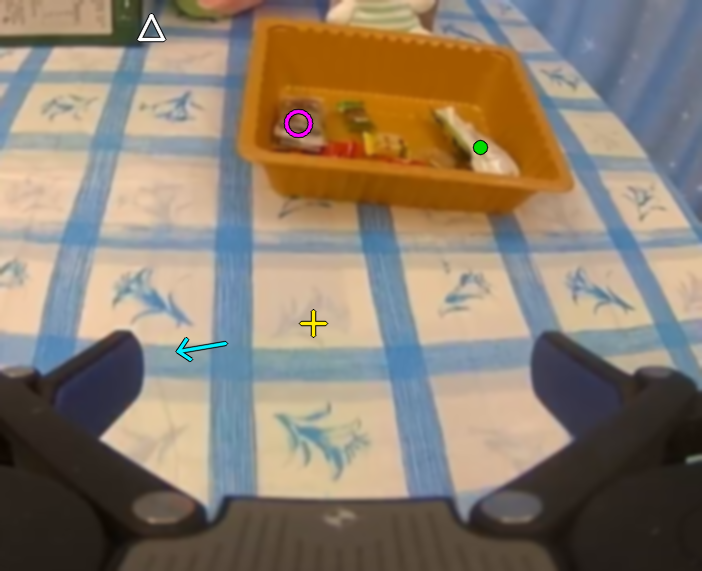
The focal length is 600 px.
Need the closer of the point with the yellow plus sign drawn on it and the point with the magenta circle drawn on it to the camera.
the point with the yellow plus sign drawn on it
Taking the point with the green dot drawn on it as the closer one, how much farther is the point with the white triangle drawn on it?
around 4.3 in
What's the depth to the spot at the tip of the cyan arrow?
around 15.0 in
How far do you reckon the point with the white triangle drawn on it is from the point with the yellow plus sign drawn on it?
around 17.6 in
